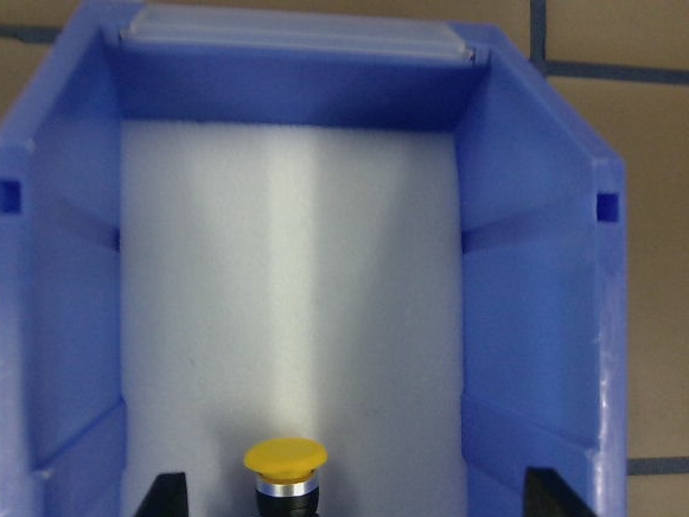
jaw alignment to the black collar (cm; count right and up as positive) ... -2, -5
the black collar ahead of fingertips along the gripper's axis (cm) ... 9
